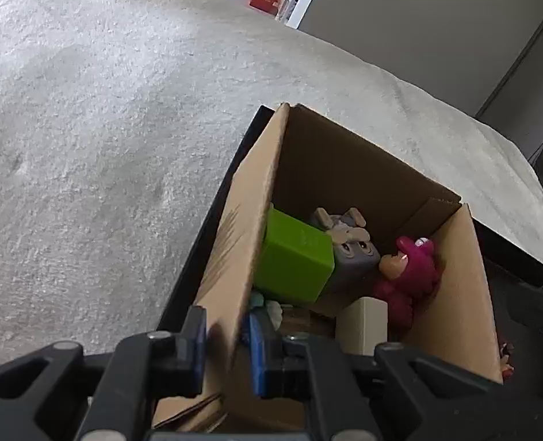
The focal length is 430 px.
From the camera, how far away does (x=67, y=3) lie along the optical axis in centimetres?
46.9

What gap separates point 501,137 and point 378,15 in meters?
0.964

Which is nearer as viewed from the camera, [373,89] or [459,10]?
[373,89]

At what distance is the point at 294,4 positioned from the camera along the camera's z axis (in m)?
1.704

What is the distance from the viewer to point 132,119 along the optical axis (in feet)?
1.145

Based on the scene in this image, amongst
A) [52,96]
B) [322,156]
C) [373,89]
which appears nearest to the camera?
[322,156]

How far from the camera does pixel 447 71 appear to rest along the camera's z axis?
1656 mm

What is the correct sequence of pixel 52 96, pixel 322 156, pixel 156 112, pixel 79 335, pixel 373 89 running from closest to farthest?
pixel 79 335, pixel 322 156, pixel 52 96, pixel 156 112, pixel 373 89

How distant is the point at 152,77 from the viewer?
41.3 cm

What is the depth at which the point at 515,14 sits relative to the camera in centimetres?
142.4

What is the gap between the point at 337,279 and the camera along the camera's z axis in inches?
11.09

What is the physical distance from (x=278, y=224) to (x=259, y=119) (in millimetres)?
162

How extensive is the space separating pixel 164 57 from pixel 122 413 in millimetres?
460

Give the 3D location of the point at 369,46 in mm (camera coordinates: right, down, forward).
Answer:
(412, -704, 1614)

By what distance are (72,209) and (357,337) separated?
0.660 feet

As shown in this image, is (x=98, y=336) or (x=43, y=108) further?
(x=43, y=108)

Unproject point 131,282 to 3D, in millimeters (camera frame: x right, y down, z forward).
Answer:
(-85, 38, 249)

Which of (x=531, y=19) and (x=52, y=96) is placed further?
(x=531, y=19)

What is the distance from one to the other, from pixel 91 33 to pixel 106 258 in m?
0.328

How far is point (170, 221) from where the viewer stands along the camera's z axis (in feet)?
0.963

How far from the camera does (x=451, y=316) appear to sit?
253mm

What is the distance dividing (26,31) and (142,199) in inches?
11.00

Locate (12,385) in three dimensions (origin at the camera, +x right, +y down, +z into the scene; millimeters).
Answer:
(-54, 36, 74)
